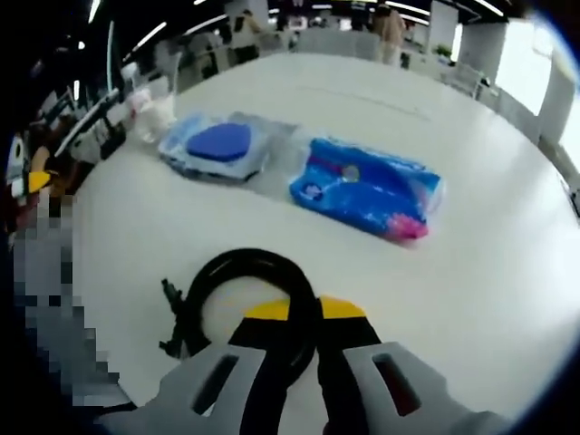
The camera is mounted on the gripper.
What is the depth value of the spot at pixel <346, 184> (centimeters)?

17.1 centimeters

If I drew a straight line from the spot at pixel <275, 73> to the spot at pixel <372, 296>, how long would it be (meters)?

0.598 meters

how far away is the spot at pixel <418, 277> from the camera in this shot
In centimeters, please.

12.4 centimeters

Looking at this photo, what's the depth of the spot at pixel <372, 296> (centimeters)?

12.1 centimeters

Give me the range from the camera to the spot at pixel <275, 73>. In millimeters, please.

463 millimeters

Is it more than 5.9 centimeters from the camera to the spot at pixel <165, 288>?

Yes

